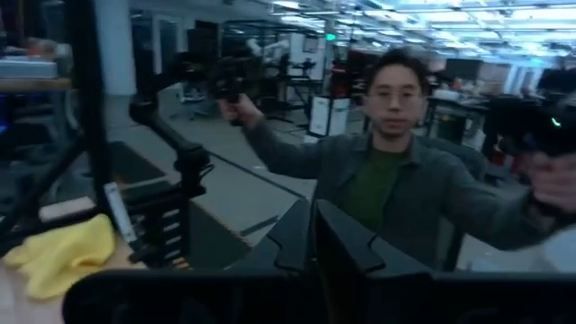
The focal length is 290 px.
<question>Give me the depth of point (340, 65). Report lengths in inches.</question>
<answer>168.8</answer>
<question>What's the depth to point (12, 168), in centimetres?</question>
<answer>230.9</answer>
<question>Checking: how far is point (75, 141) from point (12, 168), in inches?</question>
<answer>94.1</answer>
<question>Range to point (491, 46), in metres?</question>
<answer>4.775</answer>
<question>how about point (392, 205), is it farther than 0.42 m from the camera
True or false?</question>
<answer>true</answer>
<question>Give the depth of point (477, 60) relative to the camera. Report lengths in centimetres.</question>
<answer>448.2</answer>
